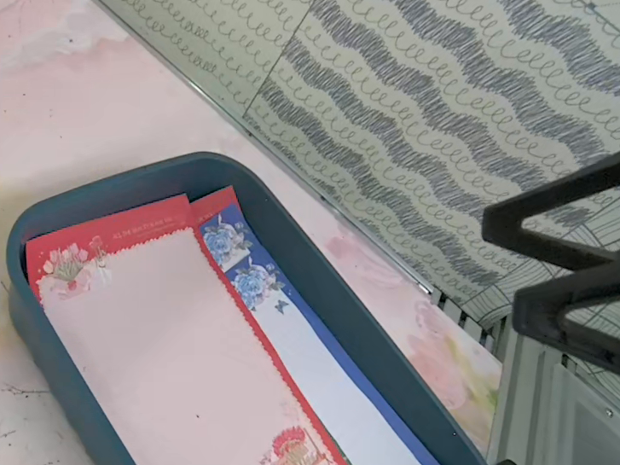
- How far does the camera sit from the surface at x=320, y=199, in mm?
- 662 millimeters.
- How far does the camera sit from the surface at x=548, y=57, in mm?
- 625 millimeters.
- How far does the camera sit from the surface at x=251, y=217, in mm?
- 511 millimeters.
